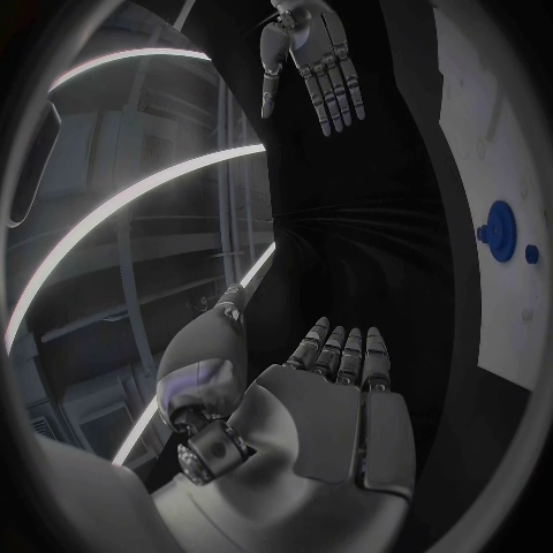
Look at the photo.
**Question:** What's the distance to the spot at 210,217 from the camera position? I need it in feet. Answer in JSON.
**Answer:** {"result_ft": 7}

**Question:** hey which is further back, the spot at 325,217 or the spot at 403,192
Answer in JSON.
**Answer:** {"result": "spot at 325,217"}

**Question:** Say the depth of the spot at 289,163. I need it in feet. Answer in JSON.
**Answer:** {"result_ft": 4}

**Question:** Of the spot at 150,273 and the spot at 341,187, which is a longer way from the camera? Answer in JSON.
**Answer:** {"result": "spot at 150,273"}

**Question:** Find the depth of the spot at 207,192. I need it in feet. Answer in JSON.
**Answer:** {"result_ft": 7}

